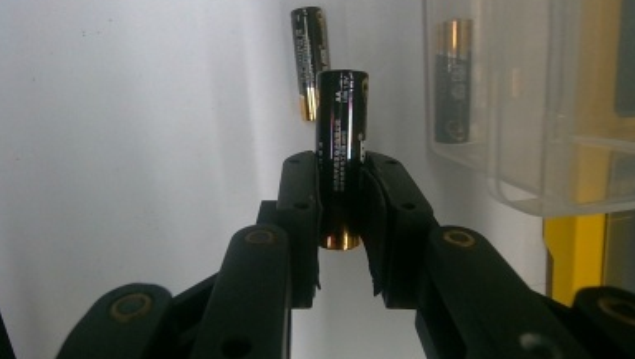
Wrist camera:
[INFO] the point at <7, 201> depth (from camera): 17 cm
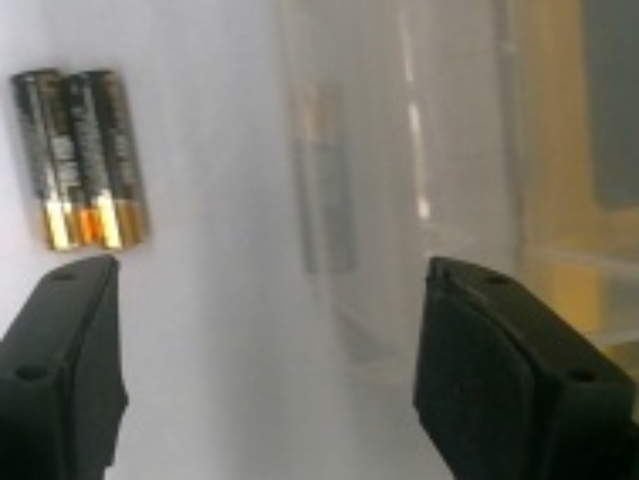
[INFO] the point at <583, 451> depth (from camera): 8 cm
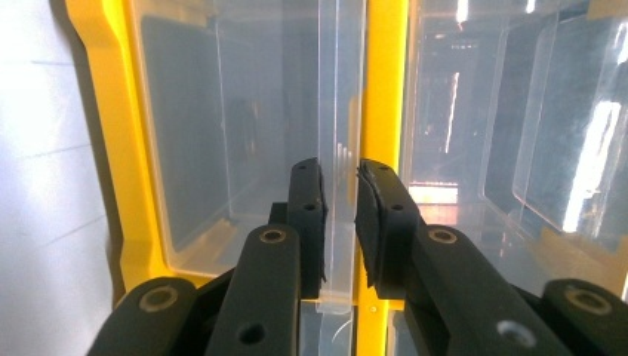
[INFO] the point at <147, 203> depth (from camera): 13 cm
